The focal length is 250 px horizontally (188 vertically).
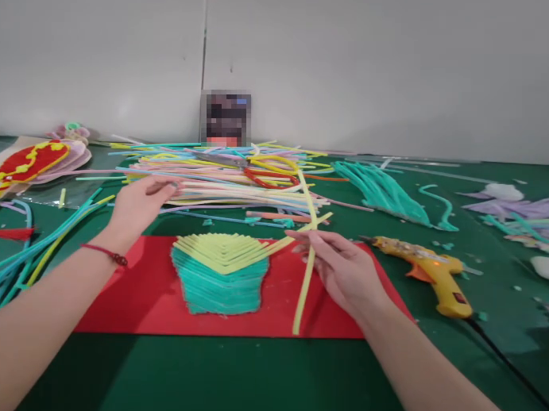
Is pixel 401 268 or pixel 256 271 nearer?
pixel 256 271

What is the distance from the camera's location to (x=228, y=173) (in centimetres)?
43.5

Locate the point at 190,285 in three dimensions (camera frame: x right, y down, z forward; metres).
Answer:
(-0.102, 0.130, 0.298)

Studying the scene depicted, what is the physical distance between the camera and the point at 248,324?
29.3cm

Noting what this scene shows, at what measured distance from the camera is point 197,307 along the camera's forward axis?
283 millimetres

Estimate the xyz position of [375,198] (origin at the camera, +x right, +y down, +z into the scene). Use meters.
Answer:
(0.171, -0.020, 0.519)

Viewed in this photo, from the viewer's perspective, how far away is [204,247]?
336 millimetres

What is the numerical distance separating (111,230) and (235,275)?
17.1 cm

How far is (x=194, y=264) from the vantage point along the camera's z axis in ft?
1.03

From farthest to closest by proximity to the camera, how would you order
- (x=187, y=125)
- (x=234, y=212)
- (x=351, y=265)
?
(x=187, y=125), (x=234, y=212), (x=351, y=265)

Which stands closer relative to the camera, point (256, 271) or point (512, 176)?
point (256, 271)

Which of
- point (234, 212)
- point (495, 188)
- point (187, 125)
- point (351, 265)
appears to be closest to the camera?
point (351, 265)

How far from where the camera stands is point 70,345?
0.23m

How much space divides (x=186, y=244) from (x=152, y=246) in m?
0.05

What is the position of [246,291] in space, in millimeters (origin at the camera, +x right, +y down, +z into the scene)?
(-37, 137, 314)

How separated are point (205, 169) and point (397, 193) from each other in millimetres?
352

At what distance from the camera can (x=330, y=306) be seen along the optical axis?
343 millimetres

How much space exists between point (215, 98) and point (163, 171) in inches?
8.49

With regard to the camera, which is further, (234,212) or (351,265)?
(234,212)

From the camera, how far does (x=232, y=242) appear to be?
353 millimetres

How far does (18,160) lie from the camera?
337 mm

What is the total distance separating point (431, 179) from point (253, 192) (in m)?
0.41

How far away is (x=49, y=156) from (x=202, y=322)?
17.51 inches
